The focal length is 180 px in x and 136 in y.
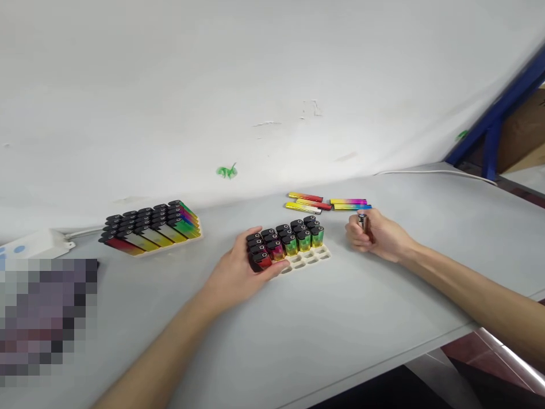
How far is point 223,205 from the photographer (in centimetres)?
43.3

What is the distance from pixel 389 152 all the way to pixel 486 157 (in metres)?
0.26

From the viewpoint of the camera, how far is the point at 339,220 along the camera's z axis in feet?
1.25

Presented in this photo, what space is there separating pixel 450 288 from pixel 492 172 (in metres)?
0.49

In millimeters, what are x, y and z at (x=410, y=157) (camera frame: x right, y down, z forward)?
(381, -170, 462)

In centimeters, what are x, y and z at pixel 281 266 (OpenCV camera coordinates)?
(1.4, 11.8, 26.4)

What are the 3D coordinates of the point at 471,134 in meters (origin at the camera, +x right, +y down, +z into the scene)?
(0.523, -0.242, 0.420)

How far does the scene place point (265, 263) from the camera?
252 mm

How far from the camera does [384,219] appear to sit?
247 mm

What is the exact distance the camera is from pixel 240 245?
0.26 m

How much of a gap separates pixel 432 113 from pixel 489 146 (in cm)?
21.2

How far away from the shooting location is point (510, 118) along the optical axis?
0.36 meters

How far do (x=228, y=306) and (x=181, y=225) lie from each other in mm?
174

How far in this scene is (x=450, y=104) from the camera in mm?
348

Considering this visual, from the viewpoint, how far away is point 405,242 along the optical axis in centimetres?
22.8

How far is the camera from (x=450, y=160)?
0.50 metres
